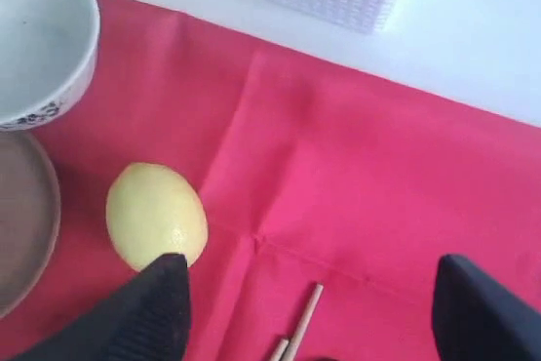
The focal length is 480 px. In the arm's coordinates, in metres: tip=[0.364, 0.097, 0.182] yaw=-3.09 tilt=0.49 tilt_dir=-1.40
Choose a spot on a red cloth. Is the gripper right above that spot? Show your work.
Red cloth: pixel (338, 178)
Going straight down, the gripper lands at: (325, 245)
Offset right in the picture ≈ 0.008 m
Offset up in the picture ≈ 0.045 m
Picture right, in the arm's axes = (cos(yaw), sin(yaw)) = (cos(-3.09), sin(-3.09)) = (-0.999, -0.052)
Picture up, in the arm's axes = (-sin(yaw), cos(yaw)) = (0.052, -0.999)
Move = offset right × picture right + offset up × picture up = 0.008 × (-0.999, -0.052) + 0.045 × (0.052, -0.999) = (-0.006, -0.045) m
New position = tip + move = (0.364, 0.097) + (-0.006, -0.045) = (0.358, 0.052) m
Length of the move = √((-0.006)² + (-0.045)²) = 0.045 m
Lined up (within 0.02 m)? 0.045 ≥ 0.02, so no
